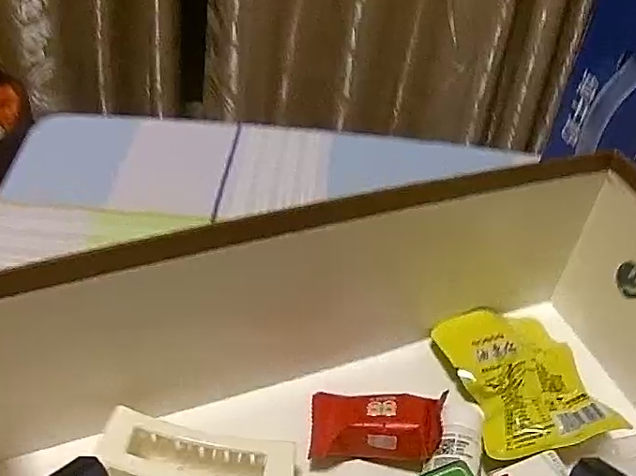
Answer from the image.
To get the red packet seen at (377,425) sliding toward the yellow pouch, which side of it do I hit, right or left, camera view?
left
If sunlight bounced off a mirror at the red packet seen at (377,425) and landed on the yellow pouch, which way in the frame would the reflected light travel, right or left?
right
